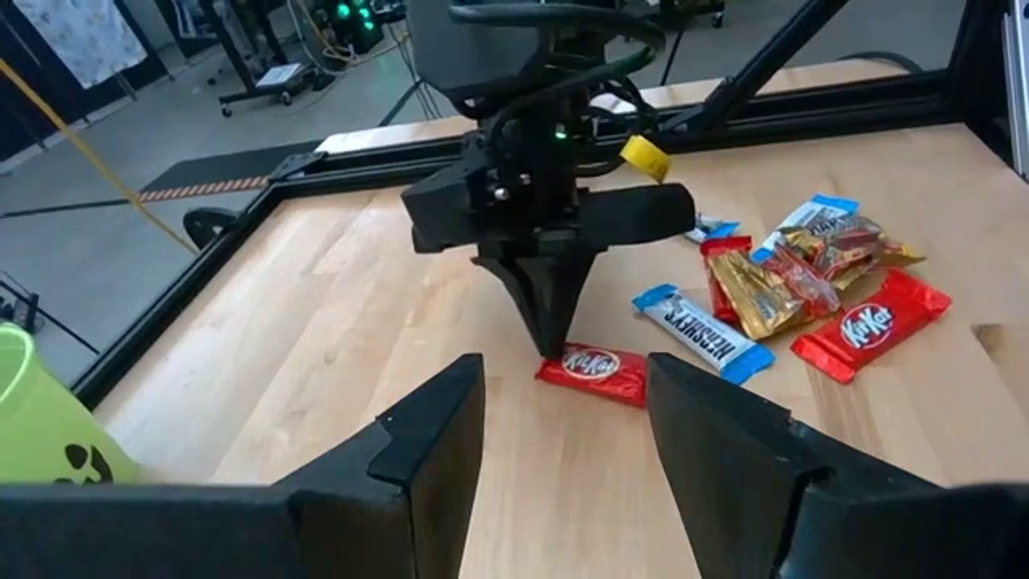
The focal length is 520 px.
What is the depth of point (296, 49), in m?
4.603
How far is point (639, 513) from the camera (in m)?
0.266
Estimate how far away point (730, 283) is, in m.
0.352
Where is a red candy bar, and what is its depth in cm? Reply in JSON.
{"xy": [852, 340], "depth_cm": 30.5}
